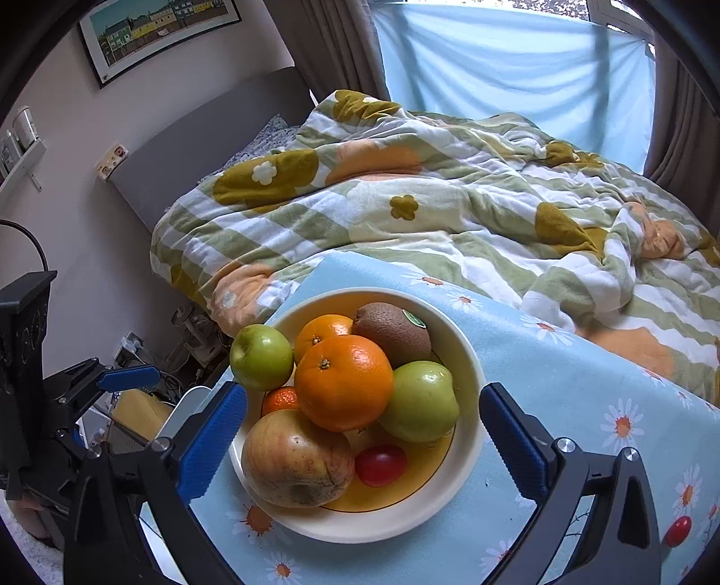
Would moving the red tomato at pixel (x=381, y=464) a bit to the right, as the camera sees it, bring it sideways closer to the apple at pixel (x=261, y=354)?
No
Rotate this image 180 degrees: would the apple then appear higher than the red tomato at pixel (x=381, y=464)?
No
If the red tomato at pixel (x=381, y=464) and the apple got mixed up and traded places, where would the apple sit relative to the red tomato at pixel (x=381, y=464) afterward, left or right?
Right
If this photo were flipped upside down, would the red tomato at pixel (x=381, y=464) appear below the apple?
No
